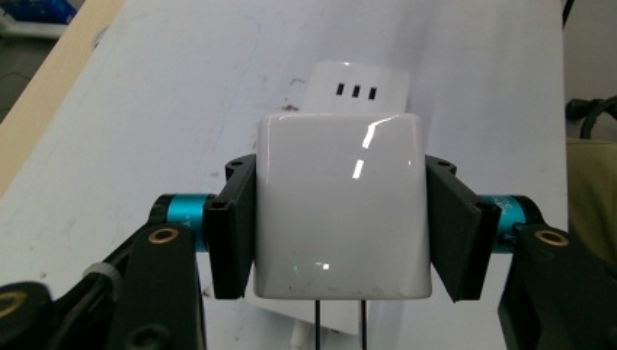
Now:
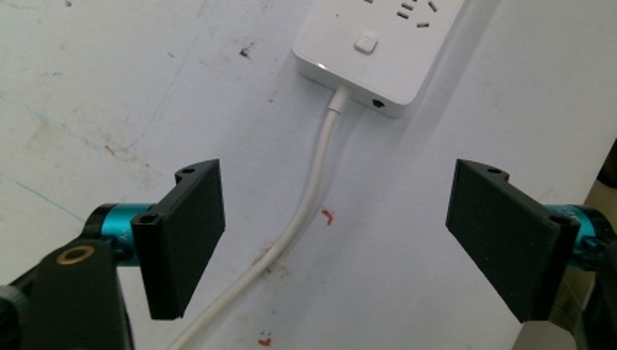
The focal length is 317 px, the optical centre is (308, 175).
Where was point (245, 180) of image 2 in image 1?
out of view
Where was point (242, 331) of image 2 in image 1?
out of view
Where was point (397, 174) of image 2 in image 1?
out of view
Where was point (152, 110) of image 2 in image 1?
out of view
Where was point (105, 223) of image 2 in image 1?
on the gripper
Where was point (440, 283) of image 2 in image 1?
out of view
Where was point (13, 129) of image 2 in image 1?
out of view
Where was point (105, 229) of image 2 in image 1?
on the gripper
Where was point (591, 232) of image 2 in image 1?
on the gripper
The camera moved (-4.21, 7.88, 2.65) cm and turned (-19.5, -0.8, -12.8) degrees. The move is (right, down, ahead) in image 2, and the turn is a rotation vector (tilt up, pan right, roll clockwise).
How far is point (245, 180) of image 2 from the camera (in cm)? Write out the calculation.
Same point in image 1: out of view, so can't triangulate
Depth by eye ≈ 22.8 cm
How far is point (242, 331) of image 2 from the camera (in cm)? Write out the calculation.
Same point in image 1: out of view, so can't triangulate
Depth by eye ≈ 21.8 cm
